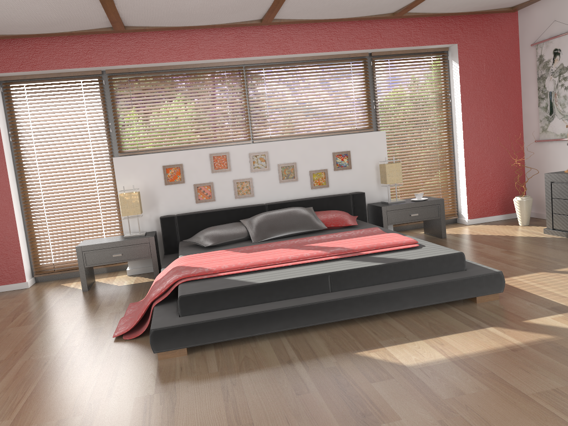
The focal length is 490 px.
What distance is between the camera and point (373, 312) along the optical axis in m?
2.95

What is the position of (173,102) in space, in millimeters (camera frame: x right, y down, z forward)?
(-1169, -1175, 5223)

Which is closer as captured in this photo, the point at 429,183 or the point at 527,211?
the point at 527,211

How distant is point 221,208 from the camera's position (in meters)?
5.01

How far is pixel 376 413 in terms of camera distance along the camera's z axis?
6.44 feet

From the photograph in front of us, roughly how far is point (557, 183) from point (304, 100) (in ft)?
8.95

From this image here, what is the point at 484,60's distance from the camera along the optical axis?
5.71m

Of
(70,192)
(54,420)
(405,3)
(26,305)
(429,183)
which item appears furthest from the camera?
(429,183)

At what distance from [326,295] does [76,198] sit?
327 centimetres

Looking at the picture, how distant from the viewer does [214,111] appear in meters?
5.37

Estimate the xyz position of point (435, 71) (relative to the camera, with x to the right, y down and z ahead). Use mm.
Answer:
(1791, -1666, 5807)

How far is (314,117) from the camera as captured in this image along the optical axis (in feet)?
18.2

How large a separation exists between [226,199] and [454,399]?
3.52 metres

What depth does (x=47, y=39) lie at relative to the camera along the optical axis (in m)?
4.75

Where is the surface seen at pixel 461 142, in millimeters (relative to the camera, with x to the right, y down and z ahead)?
(2092, -832, 5789)

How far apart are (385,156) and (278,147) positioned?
122 centimetres

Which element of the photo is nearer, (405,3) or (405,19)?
(405,3)

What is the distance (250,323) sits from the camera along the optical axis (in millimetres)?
2791

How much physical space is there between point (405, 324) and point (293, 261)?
855 millimetres

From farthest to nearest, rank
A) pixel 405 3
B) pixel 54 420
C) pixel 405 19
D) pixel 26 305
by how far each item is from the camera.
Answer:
1. pixel 405 19
2. pixel 405 3
3. pixel 26 305
4. pixel 54 420

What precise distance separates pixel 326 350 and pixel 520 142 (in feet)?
14.7

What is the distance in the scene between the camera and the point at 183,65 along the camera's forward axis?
204 inches

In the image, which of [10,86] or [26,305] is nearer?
[26,305]
